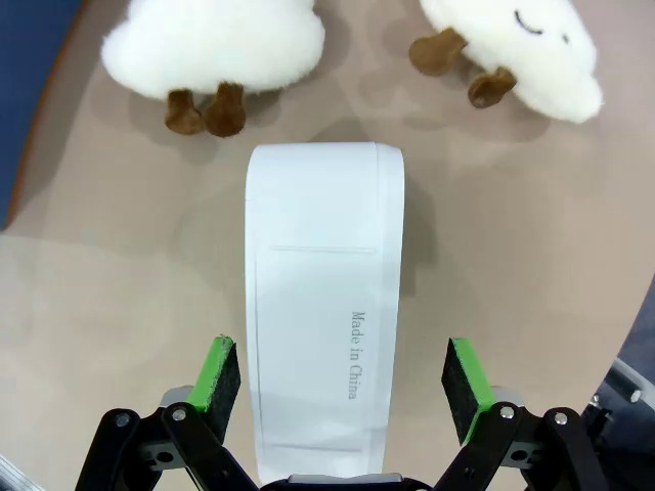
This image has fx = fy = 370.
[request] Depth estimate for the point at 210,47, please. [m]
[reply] Roughly 0.127 meters
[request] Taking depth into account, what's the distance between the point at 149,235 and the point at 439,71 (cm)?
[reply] Roughly 16.1 centimeters
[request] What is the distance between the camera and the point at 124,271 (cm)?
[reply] Roughly 18.3 centimeters
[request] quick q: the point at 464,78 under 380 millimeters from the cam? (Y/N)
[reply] Y
